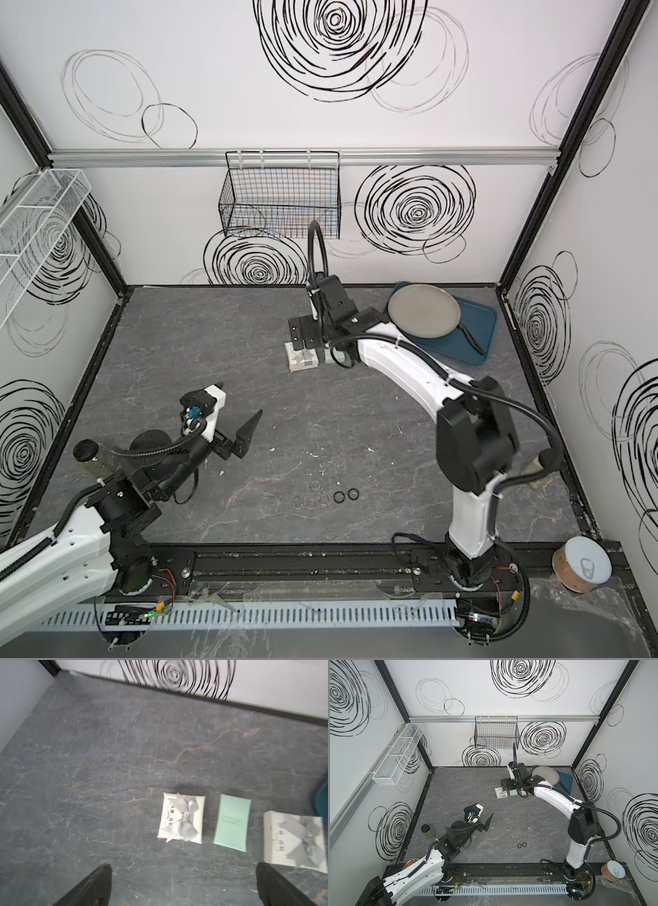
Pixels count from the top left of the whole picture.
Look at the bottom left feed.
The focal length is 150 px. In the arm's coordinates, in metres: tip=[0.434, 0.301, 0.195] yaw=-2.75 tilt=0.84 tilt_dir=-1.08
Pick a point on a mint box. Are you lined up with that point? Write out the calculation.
Mint box: at (231, 822)
Spot straight below the gripper: (196, 856)
Gap right in the picture ≈ 0.061 m
Gap up in the picture ≈ 0.050 m
Picture right, in the arm's axes = (cos(yaw), sin(yaw)) = (cos(-2.75), sin(-2.75)) = (-0.924, -0.382)
Picture up, in the arm's axes = (-sin(yaw), cos(yaw)) = (0.382, -0.924)
Move = gap right × picture right + gap up × picture up = 0.061 × (-0.924, -0.382) + 0.050 × (0.382, -0.924) = (-0.037, -0.070) m
Goal = tip + move = (0.434, 0.301) + (-0.037, -0.070) = (0.397, 0.231) m
Length of the move = √((-0.037)² + (-0.070)²) = 0.079 m
Lined up (within 0.02 m)? 0.079 ≥ 0.02, so no
